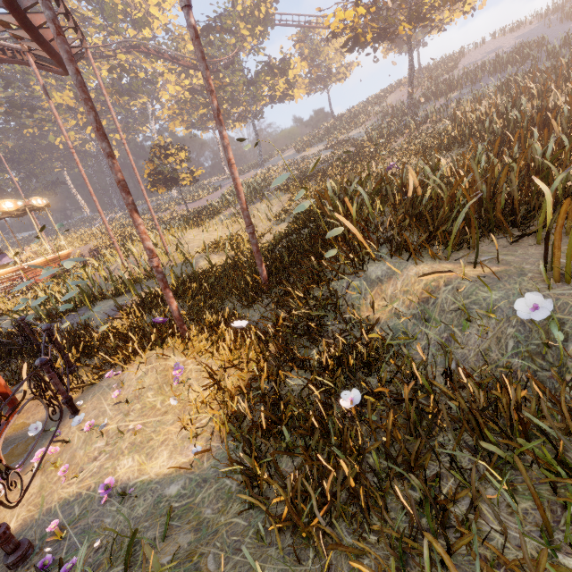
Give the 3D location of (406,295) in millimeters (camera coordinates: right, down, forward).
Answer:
(1669, 130, 3971)

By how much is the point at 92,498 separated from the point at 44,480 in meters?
0.94

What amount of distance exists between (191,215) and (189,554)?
24.3 metres

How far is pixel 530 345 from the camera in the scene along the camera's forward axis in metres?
2.79

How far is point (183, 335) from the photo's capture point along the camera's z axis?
5.56 metres

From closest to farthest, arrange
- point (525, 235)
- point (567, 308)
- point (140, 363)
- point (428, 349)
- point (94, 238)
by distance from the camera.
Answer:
point (567, 308) < point (428, 349) < point (525, 235) < point (140, 363) < point (94, 238)

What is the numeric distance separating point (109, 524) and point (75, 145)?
8045cm

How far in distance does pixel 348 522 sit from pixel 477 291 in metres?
2.73

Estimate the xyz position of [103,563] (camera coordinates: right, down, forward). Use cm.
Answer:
(-164, 249, 257)

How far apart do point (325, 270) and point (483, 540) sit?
13.9ft

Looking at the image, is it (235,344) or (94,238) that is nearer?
(235,344)

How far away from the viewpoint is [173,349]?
5.16 metres

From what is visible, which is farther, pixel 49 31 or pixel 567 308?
pixel 49 31

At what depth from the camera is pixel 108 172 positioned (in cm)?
5491

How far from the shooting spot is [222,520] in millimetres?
2553

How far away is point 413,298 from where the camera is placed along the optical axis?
3895 mm

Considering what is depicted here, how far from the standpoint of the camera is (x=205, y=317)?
6863 millimetres

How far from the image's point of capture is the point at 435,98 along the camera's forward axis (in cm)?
2859

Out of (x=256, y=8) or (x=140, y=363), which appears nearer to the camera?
(x=140, y=363)

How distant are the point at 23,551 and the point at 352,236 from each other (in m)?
5.61

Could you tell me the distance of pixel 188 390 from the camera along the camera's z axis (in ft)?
13.0

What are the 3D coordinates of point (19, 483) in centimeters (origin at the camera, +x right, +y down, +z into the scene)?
(-348, 258, 373)

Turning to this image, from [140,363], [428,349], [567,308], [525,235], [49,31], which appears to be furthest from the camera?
[49,31]
